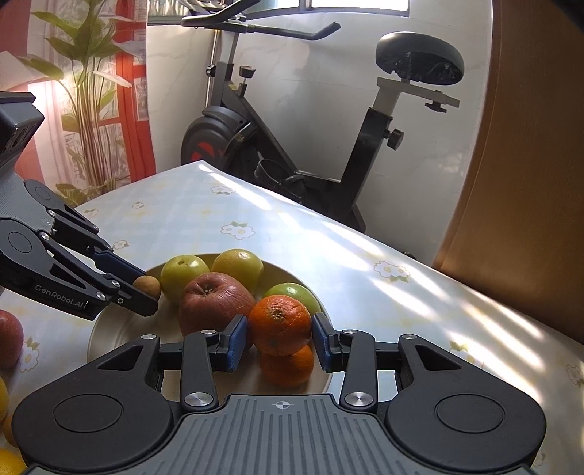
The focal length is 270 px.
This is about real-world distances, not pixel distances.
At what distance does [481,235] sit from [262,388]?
0.316 meters

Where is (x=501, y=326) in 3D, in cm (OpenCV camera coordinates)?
(25.8, 8.2, 23.3)

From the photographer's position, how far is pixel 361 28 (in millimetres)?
672

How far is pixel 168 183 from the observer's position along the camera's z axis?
0.485 meters

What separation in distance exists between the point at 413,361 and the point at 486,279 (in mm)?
337

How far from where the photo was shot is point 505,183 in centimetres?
23.3

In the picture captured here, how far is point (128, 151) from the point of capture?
0.722 meters

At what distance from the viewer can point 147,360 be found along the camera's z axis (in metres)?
0.071

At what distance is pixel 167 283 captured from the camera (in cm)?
22.3

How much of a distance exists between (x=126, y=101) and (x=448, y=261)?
0.907 metres

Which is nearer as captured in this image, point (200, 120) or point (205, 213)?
point (205, 213)

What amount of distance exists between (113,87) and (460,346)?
3.159ft

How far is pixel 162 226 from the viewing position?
364 mm

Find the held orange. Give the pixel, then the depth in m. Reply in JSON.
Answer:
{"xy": [280, 325], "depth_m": 0.134}

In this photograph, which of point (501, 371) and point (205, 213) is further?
point (205, 213)

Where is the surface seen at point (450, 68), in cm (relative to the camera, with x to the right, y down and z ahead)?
(35.7, -39.5, 38.9)

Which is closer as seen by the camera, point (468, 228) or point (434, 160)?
point (468, 228)

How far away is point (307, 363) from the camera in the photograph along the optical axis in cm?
17.7
